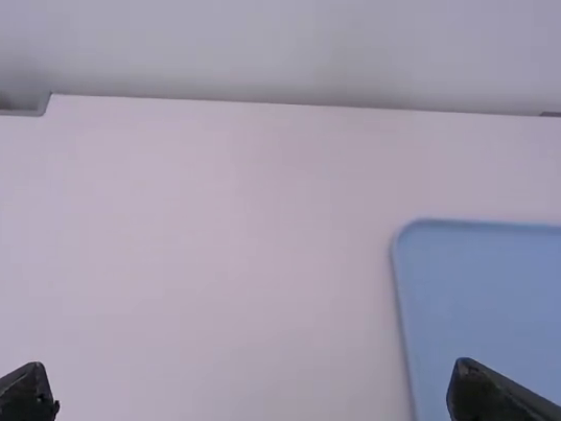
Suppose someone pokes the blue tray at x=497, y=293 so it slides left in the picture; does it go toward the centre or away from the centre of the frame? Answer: Toward the centre.
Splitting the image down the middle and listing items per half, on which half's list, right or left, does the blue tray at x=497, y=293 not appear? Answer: Left.
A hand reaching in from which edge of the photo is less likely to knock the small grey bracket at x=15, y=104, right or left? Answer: Right.
